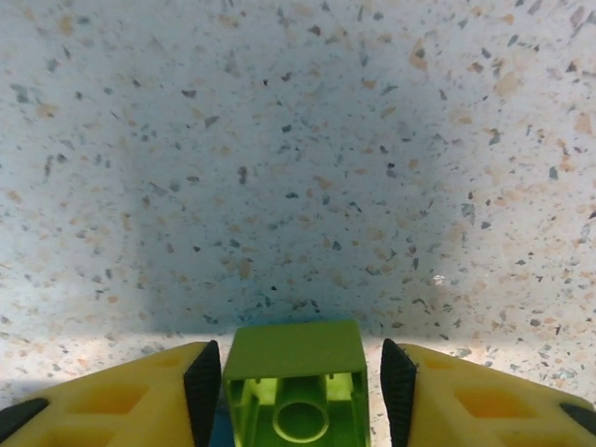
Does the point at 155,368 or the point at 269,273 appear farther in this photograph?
the point at 269,273

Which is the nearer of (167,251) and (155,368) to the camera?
(155,368)

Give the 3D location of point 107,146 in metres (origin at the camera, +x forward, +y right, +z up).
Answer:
(0.089, -0.045, 0.018)

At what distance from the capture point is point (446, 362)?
0.251 feet

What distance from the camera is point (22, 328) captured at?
0.106 metres

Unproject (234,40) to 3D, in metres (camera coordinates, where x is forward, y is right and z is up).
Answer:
(0.081, -0.014, 0.040)

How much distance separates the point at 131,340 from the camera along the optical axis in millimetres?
106

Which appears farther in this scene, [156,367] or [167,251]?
[167,251]

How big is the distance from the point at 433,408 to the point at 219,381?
0.052 meters

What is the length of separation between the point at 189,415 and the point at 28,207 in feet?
0.222

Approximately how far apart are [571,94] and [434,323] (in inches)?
2.48

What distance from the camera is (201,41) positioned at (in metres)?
0.081

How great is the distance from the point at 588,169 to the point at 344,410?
85 millimetres

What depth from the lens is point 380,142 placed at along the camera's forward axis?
8.7 cm

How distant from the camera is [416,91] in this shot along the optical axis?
8.3cm

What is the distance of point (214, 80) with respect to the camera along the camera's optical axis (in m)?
0.084

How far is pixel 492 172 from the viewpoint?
8.8 centimetres

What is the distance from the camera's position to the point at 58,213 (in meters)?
0.095

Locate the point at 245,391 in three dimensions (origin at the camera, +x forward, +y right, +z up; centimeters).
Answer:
(9.0, -1.3, -4.0)

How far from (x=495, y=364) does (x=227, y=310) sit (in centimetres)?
7.6

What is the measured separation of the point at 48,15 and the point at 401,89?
79 millimetres
